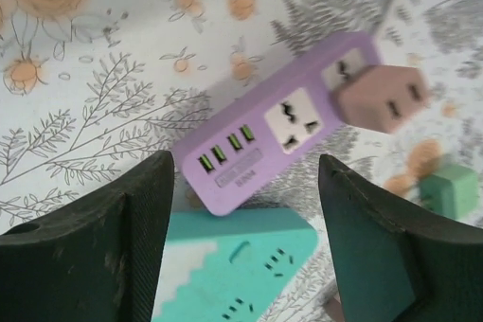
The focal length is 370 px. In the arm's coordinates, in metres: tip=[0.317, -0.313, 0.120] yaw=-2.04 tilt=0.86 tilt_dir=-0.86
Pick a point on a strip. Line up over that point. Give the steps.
Strip: at (274, 127)
Going straight down, the gripper lands at: (182, 128)
Offset right in the image ≈ 0.052 m
Offset up in the image ≈ 0.002 m
Image right, in the arm's axes = (cos(yaw), sin(yaw)) = (cos(-2.04), sin(-2.04)) = (-0.452, -0.892)
Image up, in the arm's axes = (-sin(yaw), cos(yaw)) = (0.892, -0.452)
Move = offset right × image right + offset up × image up = 0.052 × (-0.452, -0.892) + 0.002 × (0.892, -0.452) = (-0.022, -0.047) m
Goal = tip + move = (0.317, -0.313) + (-0.022, -0.047) = (0.295, -0.360) m
Length of the move = √((-0.022)² + (-0.047)²) = 0.052 m
Lined up already (within 0.02 m)? 0.052 ≥ 0.02, so no
